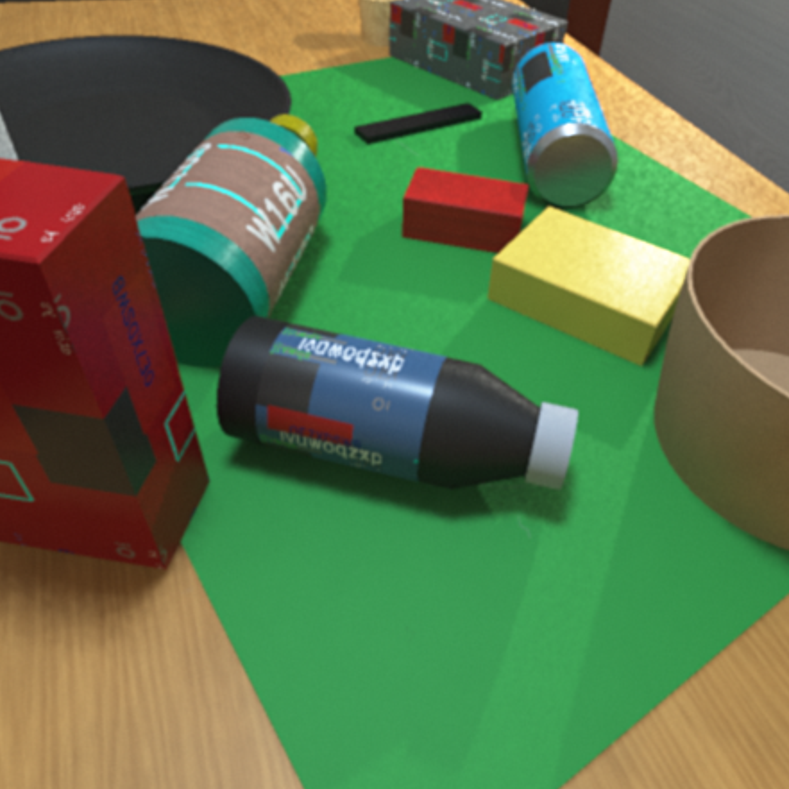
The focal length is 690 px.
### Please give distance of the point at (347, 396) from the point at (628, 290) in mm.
Approximately 154 millimetres.

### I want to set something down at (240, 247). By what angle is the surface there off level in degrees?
Approximately 47°.

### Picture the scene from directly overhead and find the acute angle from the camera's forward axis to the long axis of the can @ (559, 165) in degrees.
Approximately 2°.

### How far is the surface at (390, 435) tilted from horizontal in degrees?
Approximately 64°.

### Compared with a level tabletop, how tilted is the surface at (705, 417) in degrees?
Approximately 84°.

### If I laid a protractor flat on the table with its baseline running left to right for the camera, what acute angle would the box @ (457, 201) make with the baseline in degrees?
Approximately 13°.

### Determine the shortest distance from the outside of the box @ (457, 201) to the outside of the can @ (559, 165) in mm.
Approximately 18 millimetres.

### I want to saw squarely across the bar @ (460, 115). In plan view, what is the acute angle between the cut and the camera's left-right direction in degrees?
Approximately 58°.

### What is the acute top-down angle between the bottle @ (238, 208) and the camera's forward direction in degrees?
Approximately 10°.

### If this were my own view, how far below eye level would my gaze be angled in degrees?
Approximately 46°.

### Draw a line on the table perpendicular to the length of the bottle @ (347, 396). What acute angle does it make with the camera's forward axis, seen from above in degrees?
Approximately 17°.

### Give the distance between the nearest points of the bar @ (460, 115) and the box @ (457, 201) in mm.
Approximately 81 millimetres.

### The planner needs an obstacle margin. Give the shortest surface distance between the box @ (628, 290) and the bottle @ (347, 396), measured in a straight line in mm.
Approximately 74 millimetres.

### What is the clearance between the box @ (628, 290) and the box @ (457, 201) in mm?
Approximately 6 millimetres.

